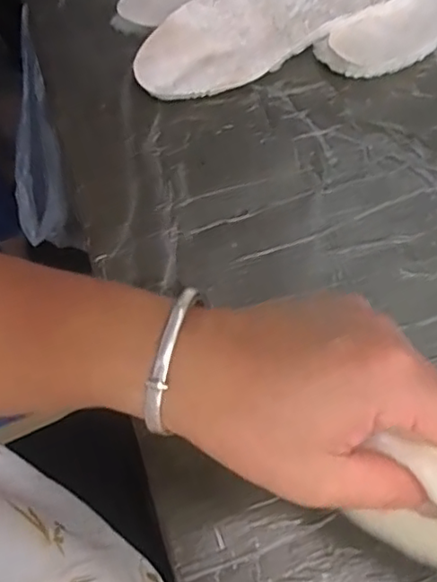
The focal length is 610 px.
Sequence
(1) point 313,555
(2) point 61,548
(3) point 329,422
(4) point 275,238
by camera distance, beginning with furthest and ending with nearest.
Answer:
(4) point 275,238 > (1) point 313,555 > (2) point 61,548 > (3) point 329,422

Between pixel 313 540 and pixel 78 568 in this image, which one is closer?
pixel 78 568

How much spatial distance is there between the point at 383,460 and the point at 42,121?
1.707 feet

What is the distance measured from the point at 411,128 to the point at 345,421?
0.382m

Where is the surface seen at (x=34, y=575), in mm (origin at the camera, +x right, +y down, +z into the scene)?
(-77, 119, 270)

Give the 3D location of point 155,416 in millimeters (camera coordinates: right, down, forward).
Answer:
(-23, 46, 233)

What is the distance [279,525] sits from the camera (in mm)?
396

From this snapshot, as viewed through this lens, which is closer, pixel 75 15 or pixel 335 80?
pixel 335 80

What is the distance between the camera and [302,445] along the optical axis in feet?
0.690

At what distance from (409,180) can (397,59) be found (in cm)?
11.9

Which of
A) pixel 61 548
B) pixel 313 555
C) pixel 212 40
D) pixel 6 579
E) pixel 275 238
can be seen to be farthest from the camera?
pixel 212 40

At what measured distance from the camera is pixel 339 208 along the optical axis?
19.27 inches

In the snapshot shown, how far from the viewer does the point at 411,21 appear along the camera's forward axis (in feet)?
1.782

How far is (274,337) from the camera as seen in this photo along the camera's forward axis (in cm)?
21.7

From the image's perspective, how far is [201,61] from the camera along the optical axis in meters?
0.542

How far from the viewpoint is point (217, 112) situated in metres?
0.536

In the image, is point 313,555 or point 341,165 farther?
point 341,165

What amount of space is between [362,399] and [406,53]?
42.9cm

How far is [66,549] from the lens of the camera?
0.289 metres

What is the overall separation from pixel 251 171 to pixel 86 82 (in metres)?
0.186

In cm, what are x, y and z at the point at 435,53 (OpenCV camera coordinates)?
(20.0, -21.9, 54.5)

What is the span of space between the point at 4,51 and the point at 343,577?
889mm

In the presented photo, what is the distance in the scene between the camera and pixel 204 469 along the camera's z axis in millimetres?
410
